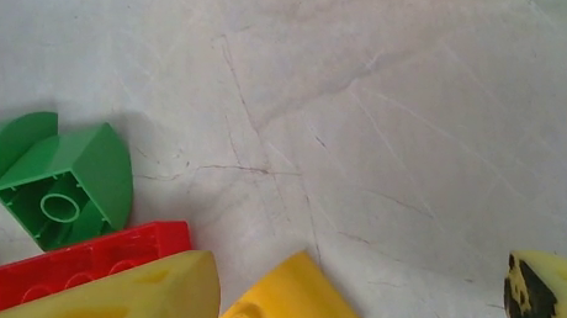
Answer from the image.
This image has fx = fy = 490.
Pushing the red lego seen at (28, 280) from its right side in the image, would it travel toward the edge or the middle of the photo?
(A) the middle (B) the edge

B

Measuring sideways from the green lego seen at (69, 190), which edge of the frame, left or right, could a ruler reach in the shortest distance?
(A) left (B) right

A

To set a cup down right next to the red lego seen at (28, 280), which side of the image should it go on, right or left?
(A) left (B) right

A

